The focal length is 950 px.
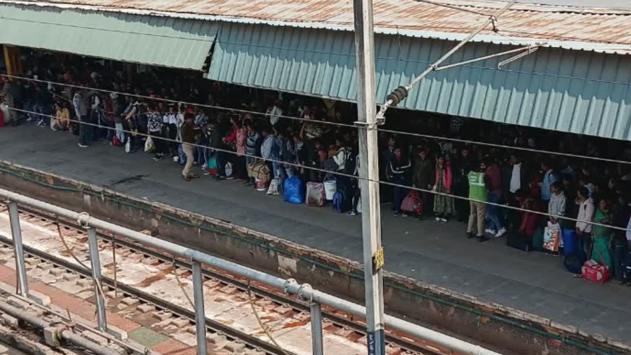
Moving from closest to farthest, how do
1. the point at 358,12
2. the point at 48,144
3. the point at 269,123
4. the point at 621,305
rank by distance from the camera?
the point at 358,12, the point at 621,305, the point at 269,123, the point at 48,144

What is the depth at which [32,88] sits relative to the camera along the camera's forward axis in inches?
1040

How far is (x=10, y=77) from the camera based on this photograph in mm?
26016

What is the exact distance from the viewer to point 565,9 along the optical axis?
15.9 m

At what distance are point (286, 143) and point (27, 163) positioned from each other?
772cm

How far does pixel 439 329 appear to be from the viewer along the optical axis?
14.4 meters

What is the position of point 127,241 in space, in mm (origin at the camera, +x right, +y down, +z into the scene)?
(-3634, 1236, 18355)

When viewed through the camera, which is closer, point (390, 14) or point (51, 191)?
point (390, 14)

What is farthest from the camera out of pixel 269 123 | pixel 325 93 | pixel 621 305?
pixel 269 123

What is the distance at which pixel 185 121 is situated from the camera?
66.3ft

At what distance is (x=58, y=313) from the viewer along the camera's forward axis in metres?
12.9

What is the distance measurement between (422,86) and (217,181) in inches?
275

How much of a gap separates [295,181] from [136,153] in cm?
602

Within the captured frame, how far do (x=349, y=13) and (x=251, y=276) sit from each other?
331 inches

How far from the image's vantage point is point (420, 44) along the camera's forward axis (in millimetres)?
15208

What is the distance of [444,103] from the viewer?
14.8 m

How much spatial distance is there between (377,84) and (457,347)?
797 centimetres

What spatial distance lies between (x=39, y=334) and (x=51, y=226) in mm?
6709

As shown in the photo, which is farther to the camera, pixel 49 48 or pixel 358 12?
pixel 49 48

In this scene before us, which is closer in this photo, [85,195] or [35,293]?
[35,293]

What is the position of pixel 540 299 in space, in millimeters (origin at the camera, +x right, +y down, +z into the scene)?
(3325, 1804, 13975)

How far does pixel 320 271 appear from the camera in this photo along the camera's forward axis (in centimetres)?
1622

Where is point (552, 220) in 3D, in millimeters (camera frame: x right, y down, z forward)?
(3753, 684, 15032)
